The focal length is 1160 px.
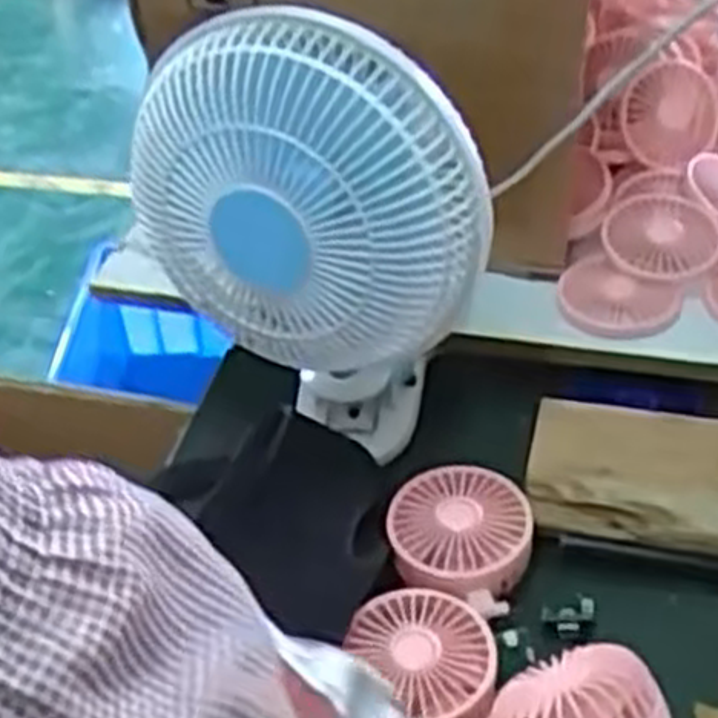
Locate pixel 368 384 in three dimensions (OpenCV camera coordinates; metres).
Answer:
(0.007, 0.017, 0.790)

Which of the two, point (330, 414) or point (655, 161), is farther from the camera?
point (655, 161)

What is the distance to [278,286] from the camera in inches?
26.14

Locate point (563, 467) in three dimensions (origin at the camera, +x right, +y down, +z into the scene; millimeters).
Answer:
(133, 70, 754)

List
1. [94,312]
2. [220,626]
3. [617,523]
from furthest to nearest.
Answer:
[94,312] > [617,523] > [220,626]

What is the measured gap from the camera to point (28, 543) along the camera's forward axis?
267 mm

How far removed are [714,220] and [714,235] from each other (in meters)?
0.01

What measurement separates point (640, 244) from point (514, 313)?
110mm

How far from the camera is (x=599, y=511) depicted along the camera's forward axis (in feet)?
2.43

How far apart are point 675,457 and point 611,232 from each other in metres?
0.22

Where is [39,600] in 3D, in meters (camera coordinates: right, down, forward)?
(-0.071, 0.054, 0.260)

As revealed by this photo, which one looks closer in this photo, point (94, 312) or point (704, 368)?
point (704, 368)

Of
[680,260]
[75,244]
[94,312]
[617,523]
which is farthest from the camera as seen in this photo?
[75,244]

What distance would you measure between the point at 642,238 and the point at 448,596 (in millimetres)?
352

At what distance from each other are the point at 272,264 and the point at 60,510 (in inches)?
15.01

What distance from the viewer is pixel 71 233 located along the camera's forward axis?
105.86 inches

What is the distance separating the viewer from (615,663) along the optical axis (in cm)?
61.3

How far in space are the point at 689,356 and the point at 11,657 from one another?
2.208 feet

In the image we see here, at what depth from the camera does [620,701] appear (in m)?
0.58

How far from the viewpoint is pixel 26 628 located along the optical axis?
257 mm

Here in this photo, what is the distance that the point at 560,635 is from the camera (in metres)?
0.70

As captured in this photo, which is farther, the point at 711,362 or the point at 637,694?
the point at 711,362

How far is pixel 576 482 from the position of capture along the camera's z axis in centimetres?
74.2
